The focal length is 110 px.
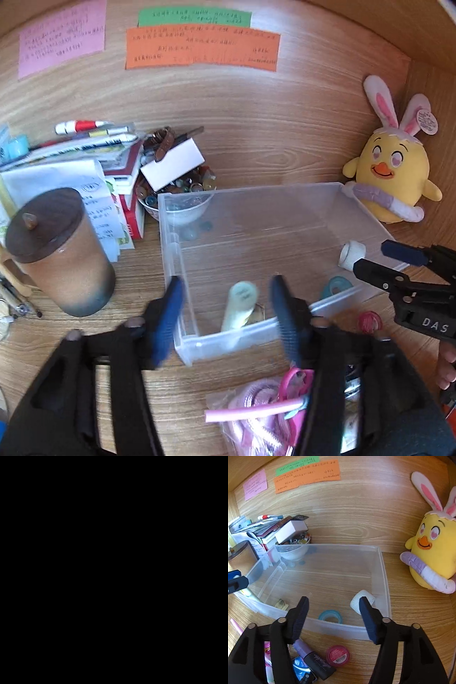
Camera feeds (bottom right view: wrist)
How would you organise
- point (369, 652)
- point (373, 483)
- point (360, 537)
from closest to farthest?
point (369, 652), point (373, 483), point (360, 537)

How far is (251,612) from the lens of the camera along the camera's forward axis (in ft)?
0.572

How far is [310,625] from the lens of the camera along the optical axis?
12.2cm

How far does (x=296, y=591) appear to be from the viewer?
0.222 meters

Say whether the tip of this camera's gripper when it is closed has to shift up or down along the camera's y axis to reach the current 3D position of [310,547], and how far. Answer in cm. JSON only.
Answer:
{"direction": "up", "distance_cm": 8.9}

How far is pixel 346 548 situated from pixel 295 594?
0.478 feet

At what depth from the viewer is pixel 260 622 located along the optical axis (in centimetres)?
16.0

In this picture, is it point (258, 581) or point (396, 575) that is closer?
point (258, 581)

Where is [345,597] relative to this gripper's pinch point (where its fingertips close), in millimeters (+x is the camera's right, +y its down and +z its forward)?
(17, 14, 81)

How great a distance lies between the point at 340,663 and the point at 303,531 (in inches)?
12.64

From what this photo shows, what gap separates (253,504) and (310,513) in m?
0.263

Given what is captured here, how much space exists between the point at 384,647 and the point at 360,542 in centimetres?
29.3

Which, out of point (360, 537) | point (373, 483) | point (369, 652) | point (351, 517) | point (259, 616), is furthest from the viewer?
point (360, 537)

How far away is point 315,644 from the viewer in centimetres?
14.1

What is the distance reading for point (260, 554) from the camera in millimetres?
266

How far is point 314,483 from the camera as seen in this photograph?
213mm

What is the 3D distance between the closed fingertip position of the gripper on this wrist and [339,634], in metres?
0.055

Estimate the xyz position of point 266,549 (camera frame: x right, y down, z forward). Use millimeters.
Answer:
(-214, -63, 253)

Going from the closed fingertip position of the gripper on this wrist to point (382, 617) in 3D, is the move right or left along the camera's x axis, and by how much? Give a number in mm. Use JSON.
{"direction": "right", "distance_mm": 43}

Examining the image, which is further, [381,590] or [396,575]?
[396,575]

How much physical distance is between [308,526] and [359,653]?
343 mm

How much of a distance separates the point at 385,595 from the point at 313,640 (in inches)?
5.22

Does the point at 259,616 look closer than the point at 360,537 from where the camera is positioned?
Yes

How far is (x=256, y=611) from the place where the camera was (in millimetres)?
173

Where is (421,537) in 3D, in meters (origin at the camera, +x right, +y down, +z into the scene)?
(0.170, -0.069, 0.175)

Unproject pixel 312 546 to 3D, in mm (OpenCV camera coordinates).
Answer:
(-62, -50, 224)

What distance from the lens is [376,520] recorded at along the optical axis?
0.258 meters
